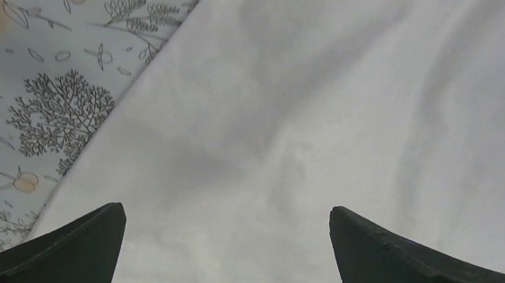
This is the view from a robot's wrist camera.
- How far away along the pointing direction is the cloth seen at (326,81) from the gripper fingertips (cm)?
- 8.9 centimetres
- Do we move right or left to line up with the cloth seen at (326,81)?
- right
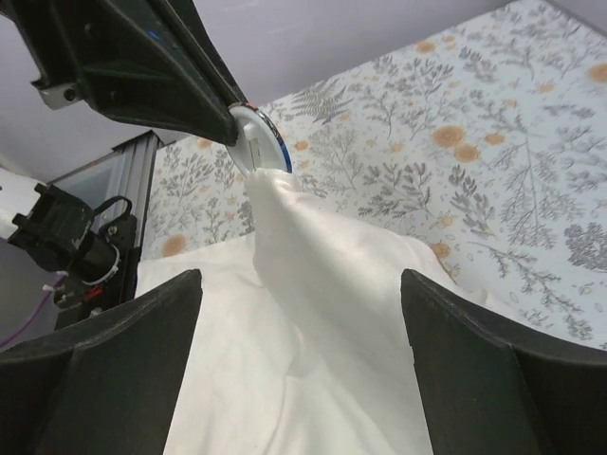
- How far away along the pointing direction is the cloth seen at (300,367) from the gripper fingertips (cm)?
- 5.2 centimetres
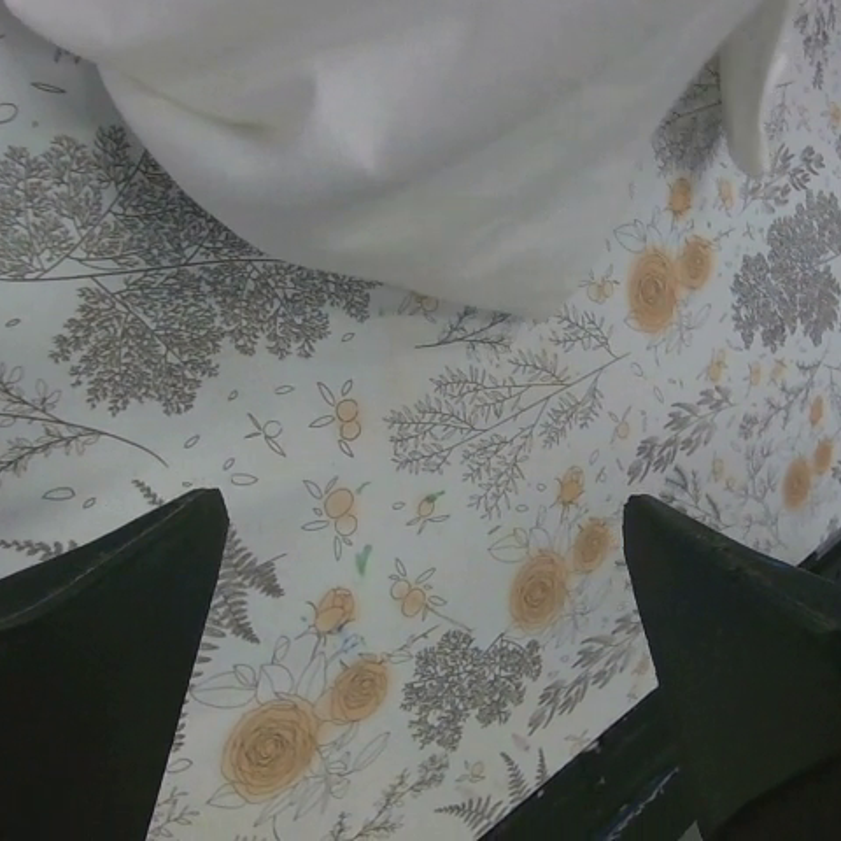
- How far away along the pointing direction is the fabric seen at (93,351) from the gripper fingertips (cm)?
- 7.2 centimetres
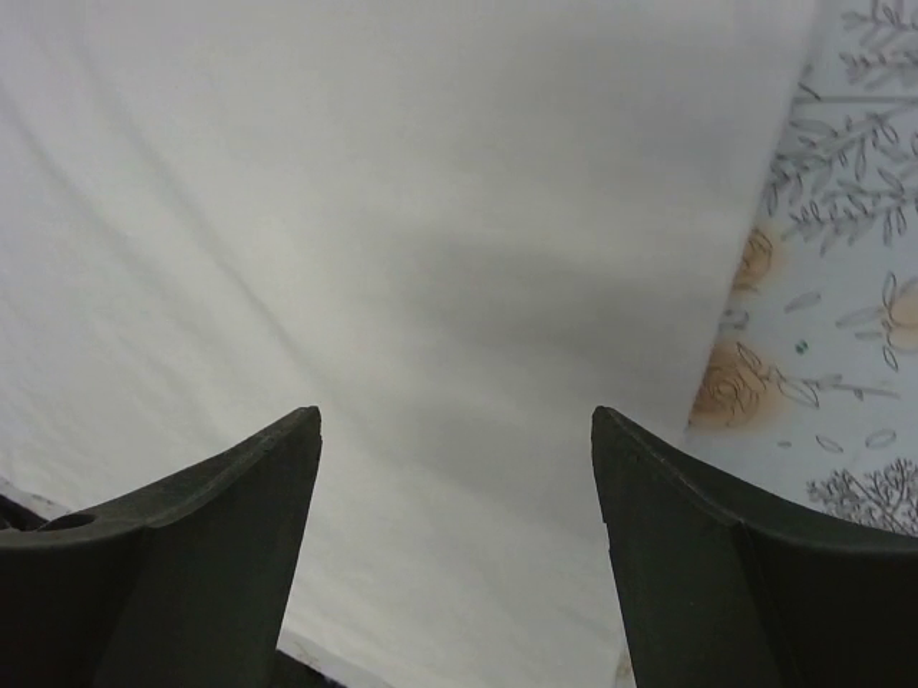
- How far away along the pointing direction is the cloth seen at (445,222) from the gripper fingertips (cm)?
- 6.6 centimetres
